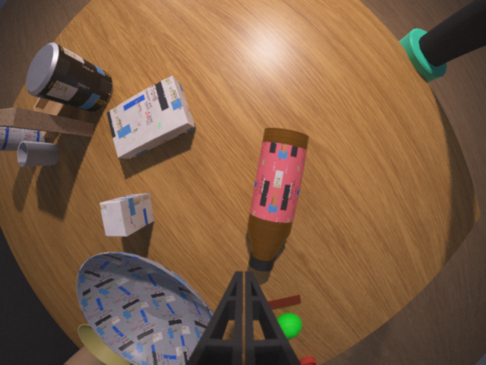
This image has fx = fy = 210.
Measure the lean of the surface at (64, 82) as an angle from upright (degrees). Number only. 0
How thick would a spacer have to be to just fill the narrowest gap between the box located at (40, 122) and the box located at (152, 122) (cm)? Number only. 5
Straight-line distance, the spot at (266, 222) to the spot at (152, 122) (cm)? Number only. 17
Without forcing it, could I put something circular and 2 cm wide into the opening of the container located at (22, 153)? yes
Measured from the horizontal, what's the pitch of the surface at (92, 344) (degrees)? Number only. 57
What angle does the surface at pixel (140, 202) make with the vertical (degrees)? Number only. 0
